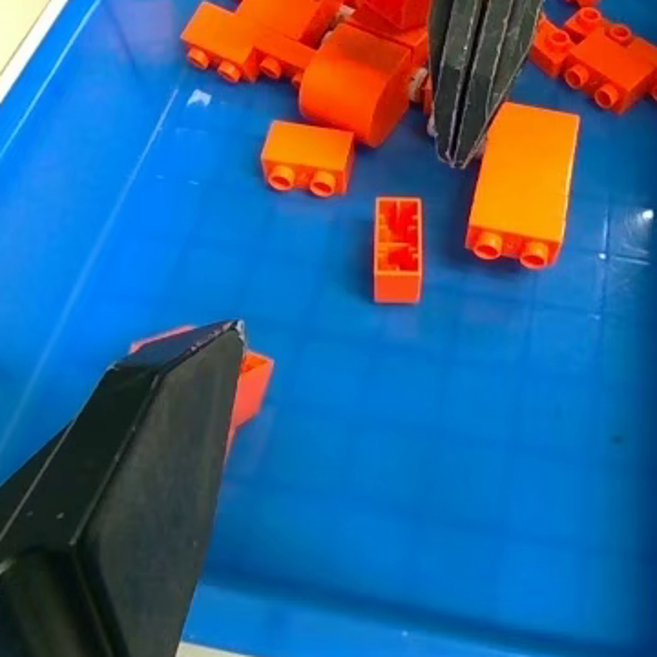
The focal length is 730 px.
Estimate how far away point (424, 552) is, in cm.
19.9
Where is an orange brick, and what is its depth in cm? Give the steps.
Position in the image: (526, 170)
Opposite edges: (479, 177), (568, 194)
Size in the image = √((568 - 479)² + (194 - 177)²) = 91 px
Real size ≈ 2.9 cm
Depth = focal length × real size / size in the image = 730 × 2.9 / 91 = 23.3 cm
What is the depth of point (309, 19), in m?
0.270
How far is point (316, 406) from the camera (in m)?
0.217
